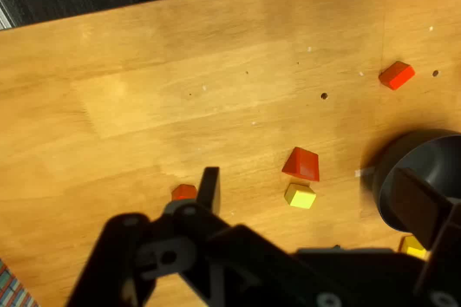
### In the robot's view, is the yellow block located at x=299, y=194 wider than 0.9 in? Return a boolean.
True

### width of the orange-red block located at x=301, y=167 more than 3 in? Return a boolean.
False

